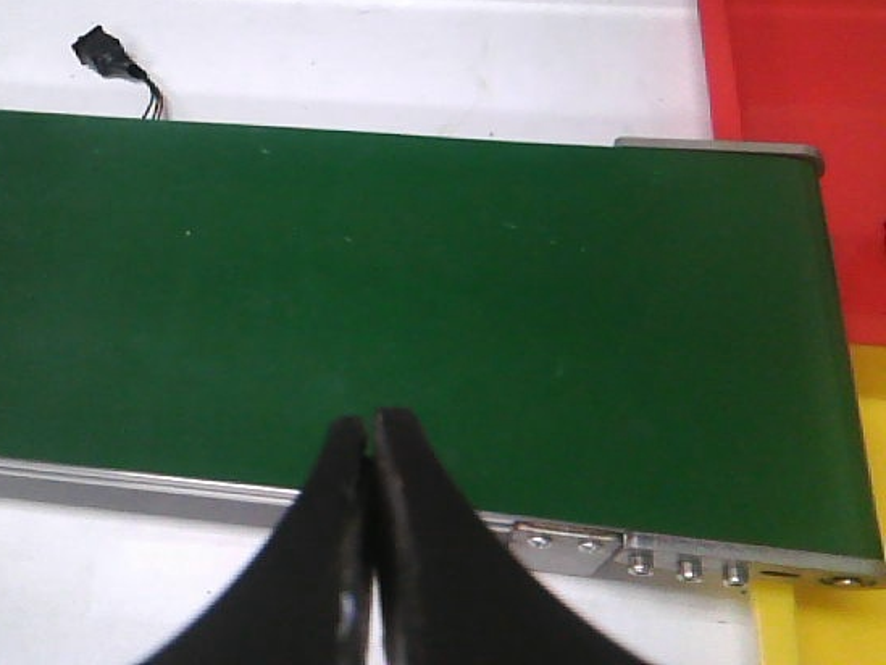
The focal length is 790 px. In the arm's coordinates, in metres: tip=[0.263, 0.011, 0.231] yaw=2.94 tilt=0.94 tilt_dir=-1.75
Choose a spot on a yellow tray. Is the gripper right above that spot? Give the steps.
Yellow tray: at (831, 627)
Where the gripper would land: (399, 635)
Gap right in the picture ~ 0.154 m
Gap up in the picture ~ 0.009 m
Picture right, in the arm's axes = (cos(yaw), sin(yaw)) = (cos(2.94), sin(2.94)) = (-0.980, 0.200)
Picture up, in the arm's axes = (-sin(yaw), cos(yaw)) = (-0.200, -0.980)
Move = gap right * picture right + gap up * picture up = 0.154 * (-0.980, 0.200) + 0.009 * (-0.200, -0.980) = (-0.153, 0.022) m
Goal = tip + move = (0.263, 0.011) + (-0.153, 0.022) = (0.110, 0.033) m
Distance to move = sqrt((-0.153)**2 + 0.022**2) = 0.155 m
Lined up (within 0.02 m)? 0.155 >= 0.02, so no
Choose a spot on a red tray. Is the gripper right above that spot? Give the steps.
Red tray: at (796, 21)
Where the gripper would land: (399, 635)
Gap right in the picture ~ 0.220 m
Gap up in the picture ~ 0.301 m
Picture right, in the arm's axes = (cos(yaw), sin(yaw)) = (cos(2.94), sin(2.94)) = (-0.980, 0.200)
Picture up, in the arm's axes = (-sin(yaw), cos(yaw)) = (-0.200, -0.980)
Move = gap right * picture right + gap up * picture up = 0.220 * (-0.980, 0.200) + 0.301 * (-0.200, -0.980) = (-0.276, -0.251) m
Goal = tip + move = (0.263, 0.011) + (-0.276, -0.251) = (-0.013, -0.240) m
Distance to move = sqrt((-0.276)**2 + (-0.251)**2) = 0.373 m
Lined up (within 0.02 m)? 0.373 >= 0.02, so no
